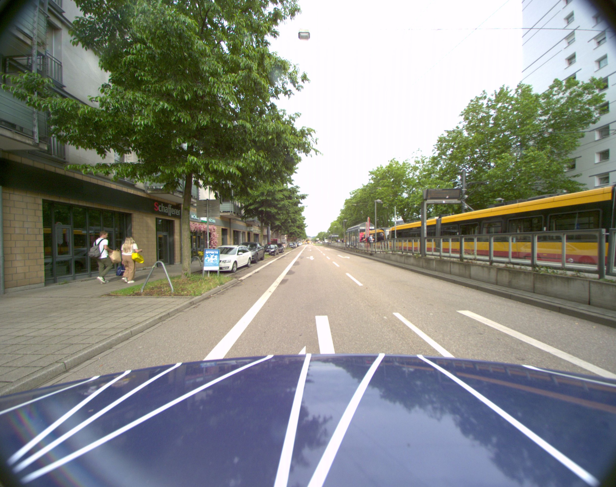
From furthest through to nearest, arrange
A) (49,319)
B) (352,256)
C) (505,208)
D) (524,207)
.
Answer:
(352,256), (505,208), (524,207), (49,319)

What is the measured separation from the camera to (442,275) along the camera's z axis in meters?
8.56

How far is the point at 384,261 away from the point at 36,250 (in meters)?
15.8

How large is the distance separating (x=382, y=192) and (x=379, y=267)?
3098cm

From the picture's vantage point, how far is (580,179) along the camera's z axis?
27.4 meters

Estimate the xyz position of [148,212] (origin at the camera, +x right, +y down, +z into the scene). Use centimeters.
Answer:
(-884, -181, 1188)

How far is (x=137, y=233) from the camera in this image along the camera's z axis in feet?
37.0

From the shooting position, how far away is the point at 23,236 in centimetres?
680

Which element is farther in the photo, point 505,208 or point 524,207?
point 505,208

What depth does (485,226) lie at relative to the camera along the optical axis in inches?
544

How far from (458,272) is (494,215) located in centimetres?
849

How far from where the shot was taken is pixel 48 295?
6.74 metres

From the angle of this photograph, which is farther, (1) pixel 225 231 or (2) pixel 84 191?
(1) pixel 225 231

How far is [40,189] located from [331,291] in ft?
33.3

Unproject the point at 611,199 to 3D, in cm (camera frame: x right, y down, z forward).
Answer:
(1123, -172, 803)

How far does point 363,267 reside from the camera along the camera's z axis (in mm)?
13331

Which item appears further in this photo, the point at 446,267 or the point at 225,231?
the point at 225,231

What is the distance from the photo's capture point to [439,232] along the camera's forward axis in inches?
741

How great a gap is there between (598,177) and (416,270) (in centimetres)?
3495

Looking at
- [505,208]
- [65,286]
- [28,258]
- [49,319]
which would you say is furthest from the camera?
[505,208]

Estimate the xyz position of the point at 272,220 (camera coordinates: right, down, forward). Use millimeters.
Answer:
(-3909, -2689, 22861)

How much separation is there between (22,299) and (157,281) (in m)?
3.52

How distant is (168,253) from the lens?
1426 cm
